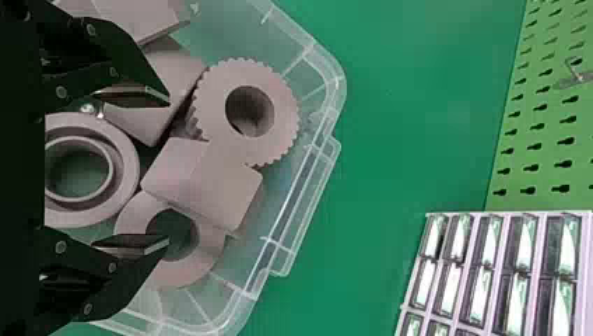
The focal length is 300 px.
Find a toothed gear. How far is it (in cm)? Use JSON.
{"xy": [245, 115], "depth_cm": 33.1}
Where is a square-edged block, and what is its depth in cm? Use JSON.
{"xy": [179, 67], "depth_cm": 26.6}
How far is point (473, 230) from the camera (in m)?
0.442
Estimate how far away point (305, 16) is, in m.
0.473
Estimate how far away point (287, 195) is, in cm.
25.6
